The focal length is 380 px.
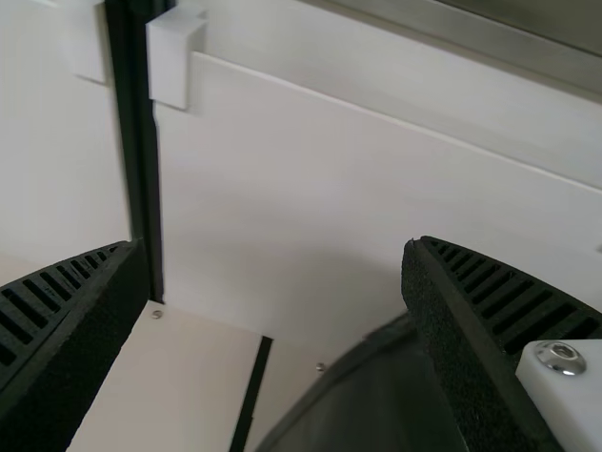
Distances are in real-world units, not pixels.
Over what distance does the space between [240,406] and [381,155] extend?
38.3cm

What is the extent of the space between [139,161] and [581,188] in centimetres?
39.8

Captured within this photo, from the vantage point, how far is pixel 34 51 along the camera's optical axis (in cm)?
31.2

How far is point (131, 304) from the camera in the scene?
0.104 metres

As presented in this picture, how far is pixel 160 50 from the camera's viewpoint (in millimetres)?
279

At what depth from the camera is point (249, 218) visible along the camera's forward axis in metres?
0.403

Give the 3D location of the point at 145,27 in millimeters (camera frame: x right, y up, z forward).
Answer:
(-115, 146, 273)

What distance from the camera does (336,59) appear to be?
41.9cm

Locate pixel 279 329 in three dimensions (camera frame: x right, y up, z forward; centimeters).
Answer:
(-3.2, -15.2, 55.3)

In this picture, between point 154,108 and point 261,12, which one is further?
point 261,12

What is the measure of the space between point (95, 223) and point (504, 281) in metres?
0.483

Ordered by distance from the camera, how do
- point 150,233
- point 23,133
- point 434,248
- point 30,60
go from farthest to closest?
1. point 150,233
2. point 23,133
3. point 30,60
4. point 434,248

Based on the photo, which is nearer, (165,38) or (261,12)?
(165,38)

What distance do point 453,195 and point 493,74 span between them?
16.8 cm

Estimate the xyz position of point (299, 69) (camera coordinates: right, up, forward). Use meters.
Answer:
(-0.002, 0.183, 0.434)

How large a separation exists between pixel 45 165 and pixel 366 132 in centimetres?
35.1

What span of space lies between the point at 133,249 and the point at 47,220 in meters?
0.467

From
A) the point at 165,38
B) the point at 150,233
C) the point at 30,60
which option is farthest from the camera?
the point at 150,233

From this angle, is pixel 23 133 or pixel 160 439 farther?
pixel 160 439

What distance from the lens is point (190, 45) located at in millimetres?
278

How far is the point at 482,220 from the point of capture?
1.127 ft

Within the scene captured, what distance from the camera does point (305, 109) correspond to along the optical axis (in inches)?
11.81

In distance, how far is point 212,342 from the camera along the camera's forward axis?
21.61 inches
